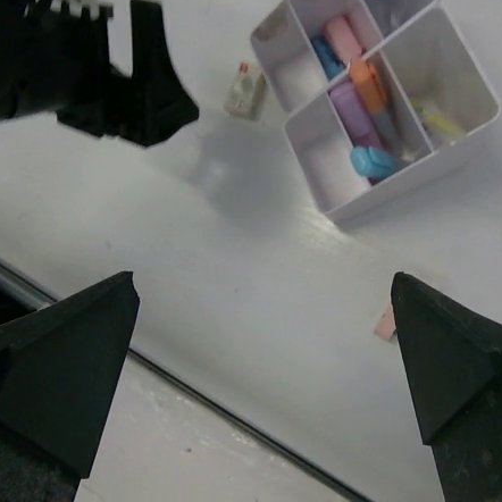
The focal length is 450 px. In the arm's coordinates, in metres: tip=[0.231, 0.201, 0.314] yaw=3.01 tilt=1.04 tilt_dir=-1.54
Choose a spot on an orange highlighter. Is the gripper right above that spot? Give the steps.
Orange highlighter: at (365, 76)
Where the gripper would land: (358, 291)
Offset right in the picture ≈ 0.021 m
Offset up in the picture ≈ 0.158 m
Picture right, in the arm's axes = (cos(yaw), sin(yaw)) = (cos(3.01), sin(3.01)) = (-0.991, 0.131)
Picture up, in the arm's axes = (-sin(yaw), cos(yaw)) = (-0.131, -0.991)
Move = offset right × picture right + offset up × picture up = 0.021 × (-0.991, 0.131) + 0.158 × (-0.131, -0.991) = (-0.042, -0.154) m
New position = tip + move = (0.231, 0.201) + (-0.042, -0.154) = (0.189, 0.047) m
Length of the move = √((-0.042)² + (-0.154)²) = 0.160 m
Lined up (within 0.02 m)? 0.160 ≥ 0.02, so no
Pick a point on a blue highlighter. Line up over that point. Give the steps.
Blue highlighter: at (373, 164)
Where the gripper would land: (358, 291)
Offset right in the picture ≈ 0.025 m
Offset up in the picture ≈ 0.093 m
Picture right, in the arm's axes = (cos(yaw), sin(yaw)) = (cos(3.01), sin(3.01)) = (-0.991, 0.131)
Picture up, in the arm's axes = (-sin(yaw), cos(yaw)) = (-0.131, -0.991)
Move = offset right × picture right + offset up × picture up = 0.025 × (-0.991, 0.131) + 0.093 × (-0.131, -0.991) = (-0.037, -0.089) m
New position = tip + move = (0.231, 0.201) + (-0.037, -0.089) = (0.194, 0.112) m
Length of the move = √((-0.037)² + (-0.089)²) = 0.096 m
Lined up already (within 0.02 m)? 0.096 ≥ 0.02, so no
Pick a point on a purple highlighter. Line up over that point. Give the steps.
Purple highlighter: at (354, 116)
Where the gripper would land: (358, 291)
Offset right in the picture ≈ 0.009 m
Offset up in the picture ≈ 0.142 m
Picture right, in the arm's axes = (cos(yaw), sin(yaw)) = (cos(3.01), sin(3.01)) = (-0.991, 0.131)
Picture up, in the arm's axes = (-sin(yaw), cos(yaw)) = (-0.131, -0.991)
Move = offset right × picture right + offset up × picture up = 0.009 × (-0.991, 0.131) + 0.142 × (-0.131, -0.991) = (-0.028, -0.140) m
New position = tip + move = (0.231, 0.201) + (-0.028, -0.140) = (0.203, 0.061) m
Length of the move = √((-0.028)² + (-0.140)²) = 0.143 m
Lined up already (within 0.02 m)? 0.143 ≥ 0.02, so no
